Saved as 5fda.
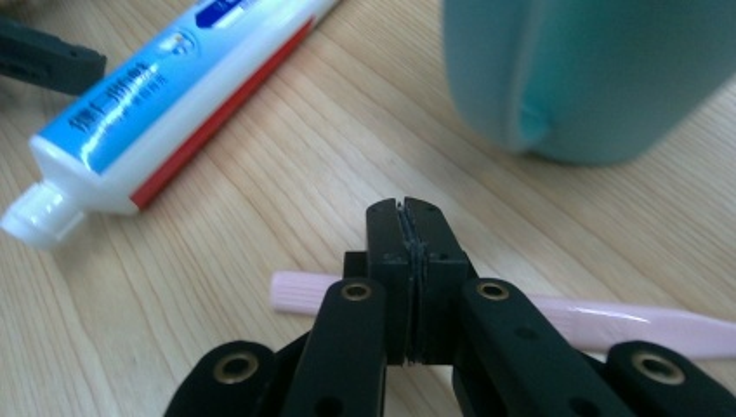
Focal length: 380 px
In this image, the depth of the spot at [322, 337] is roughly 6cm.
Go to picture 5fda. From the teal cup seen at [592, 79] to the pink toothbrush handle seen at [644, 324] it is 6cm.
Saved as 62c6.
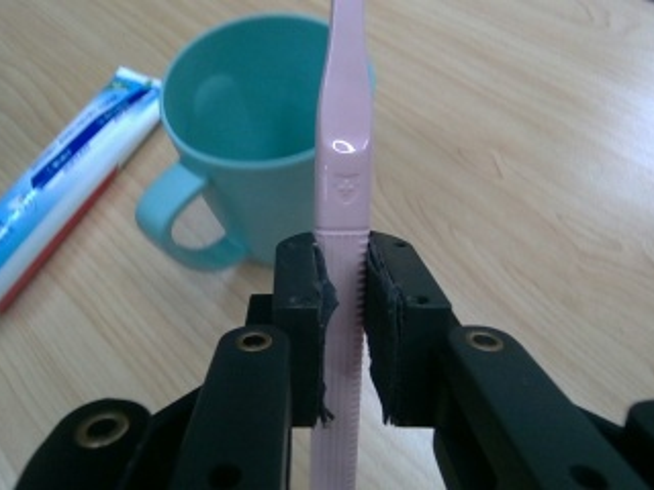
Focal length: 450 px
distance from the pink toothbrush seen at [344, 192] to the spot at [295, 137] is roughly 17cm
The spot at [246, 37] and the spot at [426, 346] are 17cm apart.
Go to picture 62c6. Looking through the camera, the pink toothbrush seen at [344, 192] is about 9cm away.
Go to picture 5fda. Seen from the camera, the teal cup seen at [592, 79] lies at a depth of 9cm.
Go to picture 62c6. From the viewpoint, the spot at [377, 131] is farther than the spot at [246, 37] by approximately 10cm.
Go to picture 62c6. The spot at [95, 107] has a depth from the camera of 28cm.
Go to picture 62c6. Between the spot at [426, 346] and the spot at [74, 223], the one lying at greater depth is the spot at [74, 223].
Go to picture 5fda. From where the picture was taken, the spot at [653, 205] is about 12cm away.
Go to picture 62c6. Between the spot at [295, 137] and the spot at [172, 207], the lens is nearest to the spot at [172, 207].
